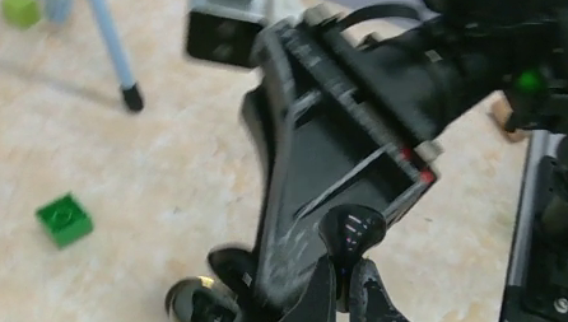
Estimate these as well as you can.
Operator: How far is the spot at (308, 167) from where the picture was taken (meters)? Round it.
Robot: 0.23m
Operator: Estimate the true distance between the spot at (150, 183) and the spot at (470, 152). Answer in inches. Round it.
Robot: 13in
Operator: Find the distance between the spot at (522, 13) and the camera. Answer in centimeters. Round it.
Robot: 26cm
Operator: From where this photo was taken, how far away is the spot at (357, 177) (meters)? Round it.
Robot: 0.23m
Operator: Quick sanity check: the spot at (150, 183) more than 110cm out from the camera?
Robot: no
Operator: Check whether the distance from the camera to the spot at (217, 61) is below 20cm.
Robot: no
